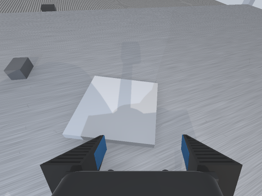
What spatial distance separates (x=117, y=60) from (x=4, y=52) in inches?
7.83

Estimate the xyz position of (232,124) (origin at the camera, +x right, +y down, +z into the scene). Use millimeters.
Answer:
(133, 35, 161)

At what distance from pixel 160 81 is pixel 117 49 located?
0.412 ft

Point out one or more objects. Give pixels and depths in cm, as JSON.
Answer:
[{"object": "tile", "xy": [116, 112], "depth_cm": 16.8}, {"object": "block", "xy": [19, 68], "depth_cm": 21.2}]

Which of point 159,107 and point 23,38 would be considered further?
point 23,38

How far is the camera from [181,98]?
0.632ft

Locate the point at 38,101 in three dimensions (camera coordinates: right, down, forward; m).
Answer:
(-0.118, 0.004, 0.193)

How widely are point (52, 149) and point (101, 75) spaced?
12.2 cm

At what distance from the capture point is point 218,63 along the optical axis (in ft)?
0.82

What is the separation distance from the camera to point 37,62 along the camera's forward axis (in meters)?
0.25

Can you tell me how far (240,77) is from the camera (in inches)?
8.80

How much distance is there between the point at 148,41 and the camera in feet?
1.01

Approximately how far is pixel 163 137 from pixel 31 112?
0.16 m

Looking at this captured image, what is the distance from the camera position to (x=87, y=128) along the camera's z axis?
155 millimetres

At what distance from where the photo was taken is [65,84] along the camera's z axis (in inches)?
8.42

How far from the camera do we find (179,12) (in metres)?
0.47
